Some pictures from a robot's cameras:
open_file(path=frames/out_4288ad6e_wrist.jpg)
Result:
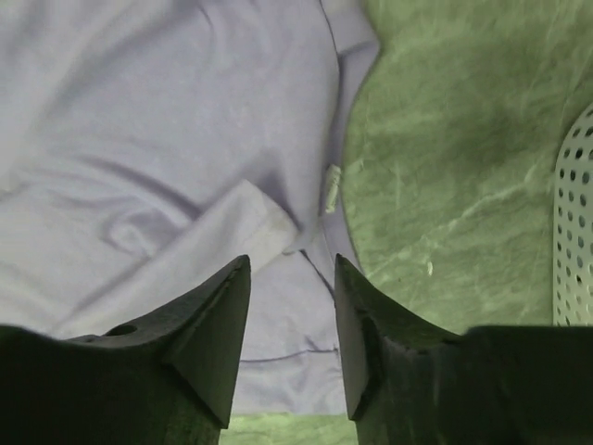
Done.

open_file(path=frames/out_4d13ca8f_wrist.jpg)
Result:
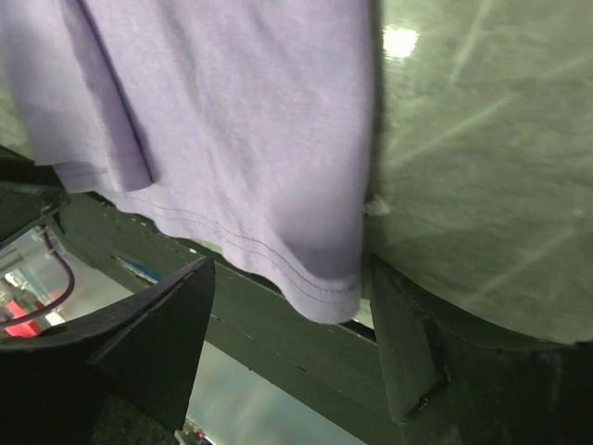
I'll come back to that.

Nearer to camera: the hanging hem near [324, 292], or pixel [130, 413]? pixel [130, 413]
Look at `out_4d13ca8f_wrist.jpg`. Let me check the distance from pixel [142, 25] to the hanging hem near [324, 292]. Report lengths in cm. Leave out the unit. 13.4
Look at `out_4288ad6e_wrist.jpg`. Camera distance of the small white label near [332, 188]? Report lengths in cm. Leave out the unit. 22.3
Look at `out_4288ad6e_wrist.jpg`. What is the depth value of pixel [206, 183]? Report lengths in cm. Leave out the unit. 22.3
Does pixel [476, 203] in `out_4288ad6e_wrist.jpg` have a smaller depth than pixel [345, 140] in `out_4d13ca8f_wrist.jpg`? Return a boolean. false
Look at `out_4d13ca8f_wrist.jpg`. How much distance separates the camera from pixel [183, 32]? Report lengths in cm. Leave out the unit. 13.8
